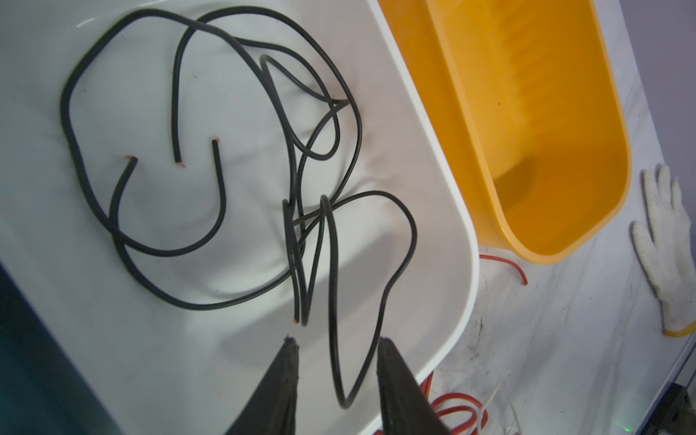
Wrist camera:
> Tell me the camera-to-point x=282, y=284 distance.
The depth is 159 millimetres.
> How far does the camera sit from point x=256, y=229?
Point x=256, y=229 sits about 154 millimetres away.
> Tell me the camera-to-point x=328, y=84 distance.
166 millimetres or so.
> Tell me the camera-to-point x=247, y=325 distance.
Estimated at 150 millimetres.
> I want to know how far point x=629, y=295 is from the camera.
304 millimetres.
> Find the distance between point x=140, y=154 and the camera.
That's 134 millimetres.
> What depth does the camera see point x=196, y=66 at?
The depth is 145 millimetres.
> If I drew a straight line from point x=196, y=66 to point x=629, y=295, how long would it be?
Approximately 505 millimetres.
